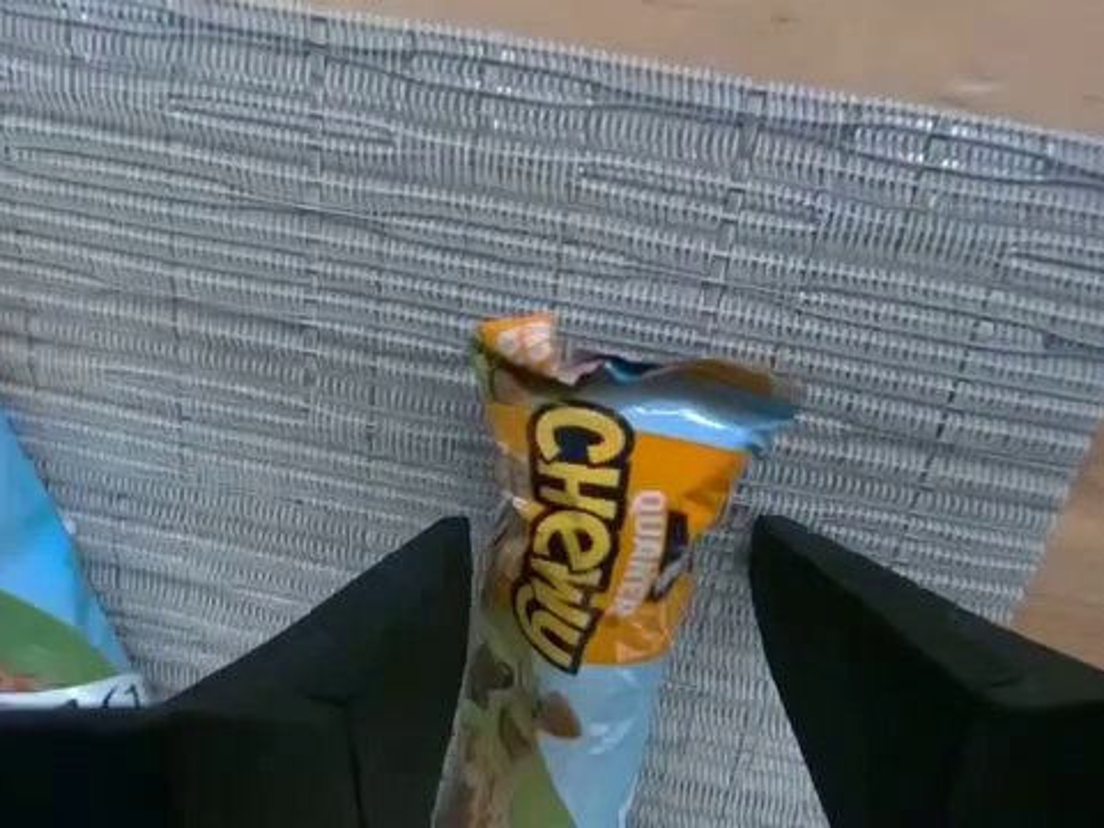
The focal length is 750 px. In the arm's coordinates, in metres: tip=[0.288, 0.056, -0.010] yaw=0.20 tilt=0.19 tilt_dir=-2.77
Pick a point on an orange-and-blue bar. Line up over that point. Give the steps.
Orange-and-blue bar: pixel (587, 573)
Where the gripper would land: (611, 543)
Error right in the image ≈ -0.001 m
Error up in the image ≈ 0.007 m, ignoring height (the point only appears below the landing spot because of the viewpoint)
Image right, in the arm's axes = (cos(yaw), sin(yaw)) = (cos(0.20), sin(0.20)) = (0.980, 0.199)
Image up, in the arm's axes = (-sin(yaw), cos(yaw)) = (-0.199, 0.980)
Move = error right × image right + error up × image up = -0.001 × (0.980, 0.199) + 0.007 × (-0.199, 0.980) = (-0.002, 0.007) m
Goal = tip + move = (0.288, 0.056) + (-0.002, 0.007) = (0.286, 0.063) m
Distance to move = √((-0.002)² + 0.007²) = 0.007 m
Lined up to begin with (within 0.02 m)? 0.007 < 0.02, so yes
